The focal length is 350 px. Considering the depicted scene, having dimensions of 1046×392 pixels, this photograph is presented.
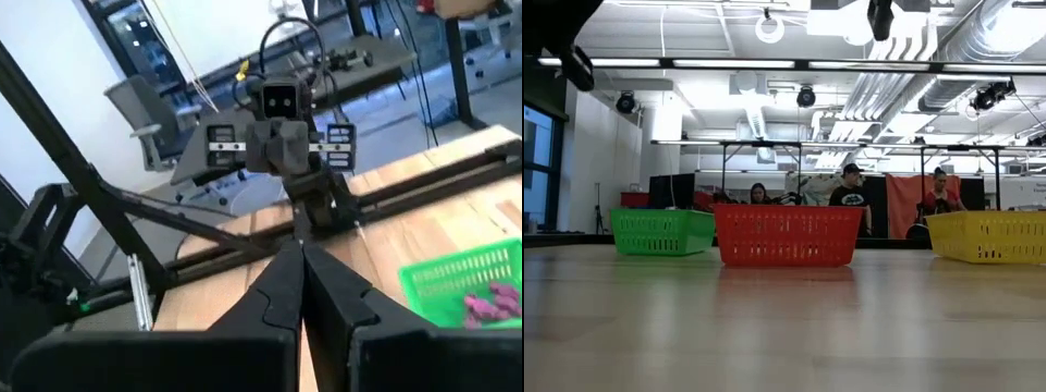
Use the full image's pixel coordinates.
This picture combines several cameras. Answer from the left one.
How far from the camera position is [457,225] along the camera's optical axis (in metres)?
0.552

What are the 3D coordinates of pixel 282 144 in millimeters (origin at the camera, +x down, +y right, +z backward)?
(-56, 23, -383)

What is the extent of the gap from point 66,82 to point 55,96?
0.190 m

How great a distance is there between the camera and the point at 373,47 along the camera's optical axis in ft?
3.567

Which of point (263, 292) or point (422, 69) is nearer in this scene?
point (263, 292)

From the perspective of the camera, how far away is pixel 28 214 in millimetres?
783

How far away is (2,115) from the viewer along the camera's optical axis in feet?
8.323

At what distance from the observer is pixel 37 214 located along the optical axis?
790 millimetres

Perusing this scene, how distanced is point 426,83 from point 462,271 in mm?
3161

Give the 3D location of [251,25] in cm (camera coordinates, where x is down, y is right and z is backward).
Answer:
(-139.8, -7.3, -288.0)

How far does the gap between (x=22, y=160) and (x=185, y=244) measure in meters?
2.374

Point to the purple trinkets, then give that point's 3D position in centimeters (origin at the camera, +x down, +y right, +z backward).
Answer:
(497, 303), at (12.7, 28.0, -40.5)

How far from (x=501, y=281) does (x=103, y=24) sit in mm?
3756

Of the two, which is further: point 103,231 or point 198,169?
point 103,231

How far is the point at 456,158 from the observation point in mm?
682

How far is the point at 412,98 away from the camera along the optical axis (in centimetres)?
308.6

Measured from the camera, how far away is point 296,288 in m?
0.074

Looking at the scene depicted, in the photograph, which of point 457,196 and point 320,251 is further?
point 457,196
